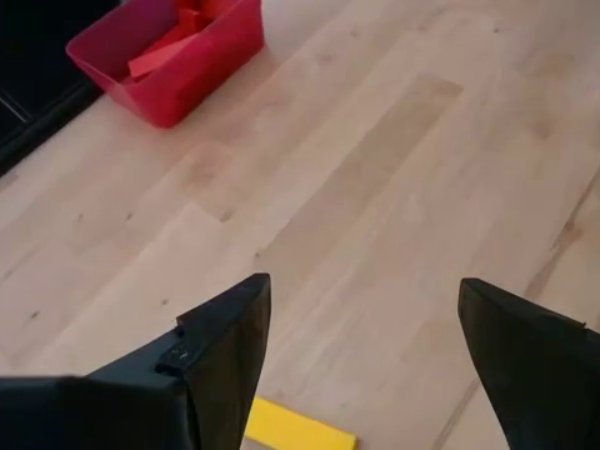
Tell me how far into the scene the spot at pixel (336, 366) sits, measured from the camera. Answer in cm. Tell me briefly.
About 28.5 cm from the camera.
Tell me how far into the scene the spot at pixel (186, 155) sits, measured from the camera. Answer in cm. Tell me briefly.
About 41.6 cm from the camera.
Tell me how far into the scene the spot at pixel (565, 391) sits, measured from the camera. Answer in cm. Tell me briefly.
About 6.2 cm from the camera.
